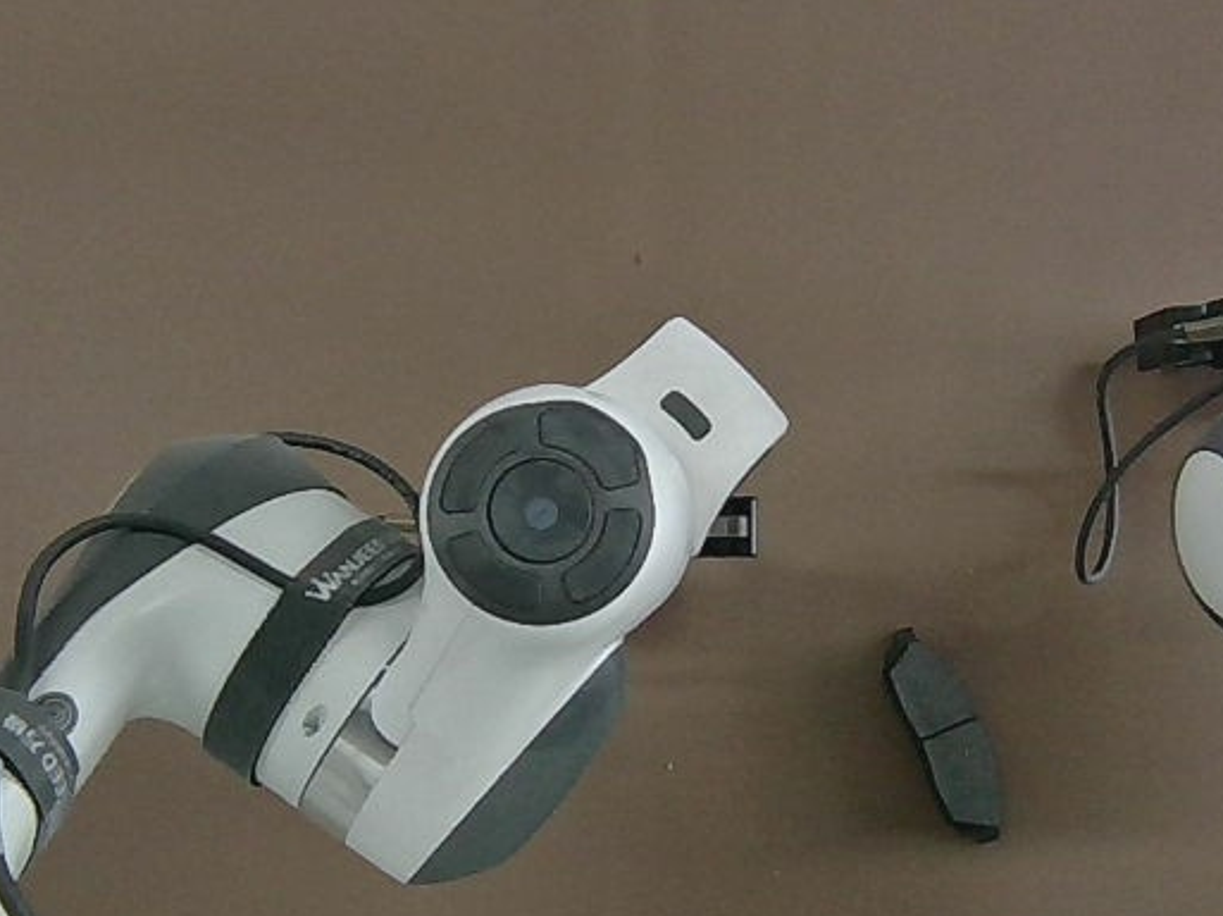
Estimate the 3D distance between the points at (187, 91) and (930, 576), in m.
0.49
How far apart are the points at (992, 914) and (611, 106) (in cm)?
49.0
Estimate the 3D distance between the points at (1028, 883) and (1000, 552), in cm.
17.7
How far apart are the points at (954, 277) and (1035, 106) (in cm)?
11.6
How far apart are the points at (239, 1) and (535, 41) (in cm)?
16.9
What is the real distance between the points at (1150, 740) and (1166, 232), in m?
0.28
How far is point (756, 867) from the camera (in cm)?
85.8
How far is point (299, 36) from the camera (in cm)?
92.2
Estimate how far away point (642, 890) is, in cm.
85.6
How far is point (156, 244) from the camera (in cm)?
89.8
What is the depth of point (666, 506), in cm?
51.8
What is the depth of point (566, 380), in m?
0.89
